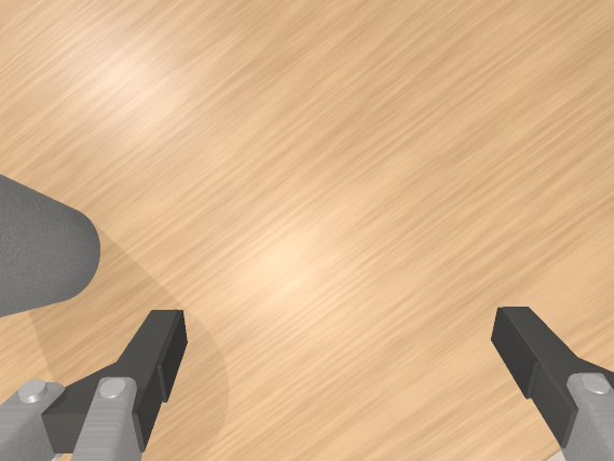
Need depth of pixel [380, 122] from the camera. approx. 0.264 m
the depth at pixel [11, 193]? approx. 0.205 m
At what distance from the camera does pixel [138, 4] appear? approx. 0.295 m
For this image, determine the depth of pixel [595, 139]. approx. 0.247 m
